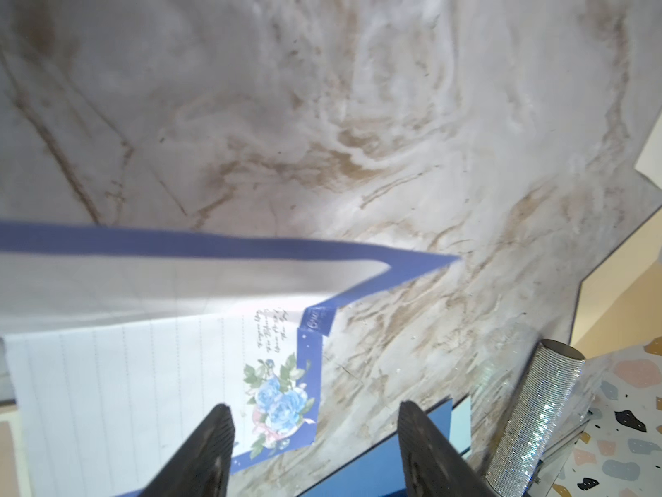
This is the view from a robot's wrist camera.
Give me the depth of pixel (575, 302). Around 13 in
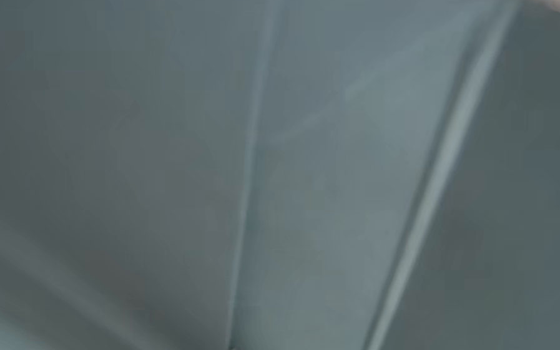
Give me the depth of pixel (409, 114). Around 2 in
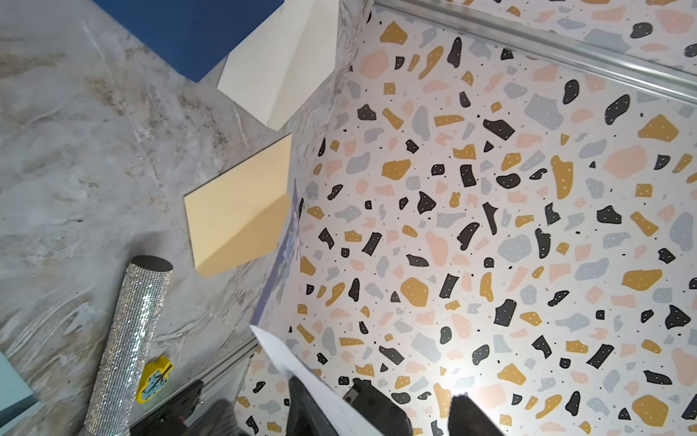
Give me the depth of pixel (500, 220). Around 25 in
